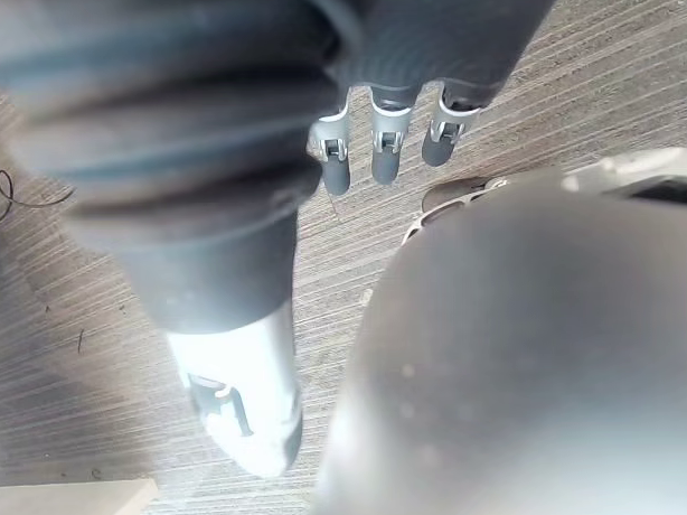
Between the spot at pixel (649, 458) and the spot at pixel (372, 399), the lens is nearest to the spot at pixel (649, 458).
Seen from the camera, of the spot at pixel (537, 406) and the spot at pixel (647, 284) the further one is the spot at pixel (647, 284).
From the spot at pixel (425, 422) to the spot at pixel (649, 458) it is 5.9 centimetres.
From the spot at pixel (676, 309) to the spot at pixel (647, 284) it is 1.5 centimetres.
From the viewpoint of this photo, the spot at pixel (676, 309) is 10.3 centimetres away.
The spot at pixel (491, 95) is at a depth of 10.7 centimetres.
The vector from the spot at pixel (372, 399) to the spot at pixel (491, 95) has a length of 11.4 centimetres.
